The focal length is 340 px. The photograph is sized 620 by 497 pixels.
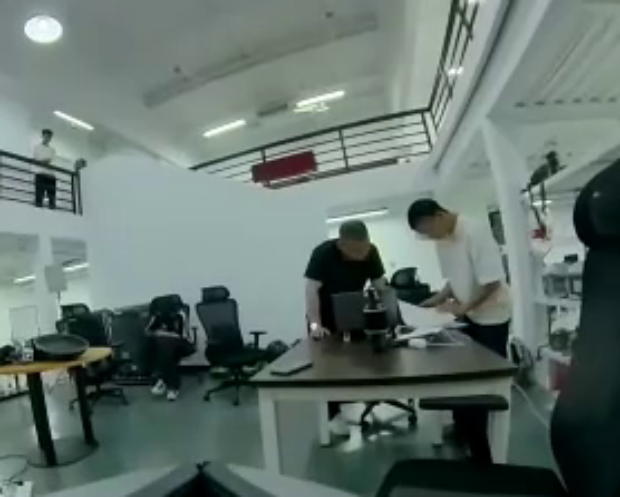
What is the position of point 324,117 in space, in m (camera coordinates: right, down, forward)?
(0.455, -3.332, 8.717)

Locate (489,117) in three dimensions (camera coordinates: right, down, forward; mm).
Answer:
(1627, -1173, 3003)

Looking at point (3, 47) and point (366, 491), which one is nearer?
point (366, 491)

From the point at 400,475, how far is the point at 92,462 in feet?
6.41

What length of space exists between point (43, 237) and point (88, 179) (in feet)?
4.30

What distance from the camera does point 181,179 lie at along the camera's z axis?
443.4 centimetres

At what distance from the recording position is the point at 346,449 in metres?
1.89

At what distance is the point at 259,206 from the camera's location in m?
4.27

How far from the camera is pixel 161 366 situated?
3258 millimetres

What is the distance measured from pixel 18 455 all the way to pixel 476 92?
478.2cm

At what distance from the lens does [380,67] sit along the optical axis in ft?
24.51

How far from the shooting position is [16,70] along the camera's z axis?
13.120 ft

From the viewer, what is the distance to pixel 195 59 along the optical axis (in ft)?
19.86

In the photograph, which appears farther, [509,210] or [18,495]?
[509,210]

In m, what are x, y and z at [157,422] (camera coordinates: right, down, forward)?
(-1.224, 1.463, 2.376)

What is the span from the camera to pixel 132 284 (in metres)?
4.31

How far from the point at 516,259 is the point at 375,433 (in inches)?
76.01

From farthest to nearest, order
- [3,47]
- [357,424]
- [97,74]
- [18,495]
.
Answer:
1. [97,74]
2. [3,47]
3. [357,424]
4. [18,495]

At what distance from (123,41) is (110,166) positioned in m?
2.44

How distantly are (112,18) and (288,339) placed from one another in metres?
5.71

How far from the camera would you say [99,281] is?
174.07 inches

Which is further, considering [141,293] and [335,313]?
[141,293]

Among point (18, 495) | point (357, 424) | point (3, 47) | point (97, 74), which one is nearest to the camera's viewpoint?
point (18, 495)
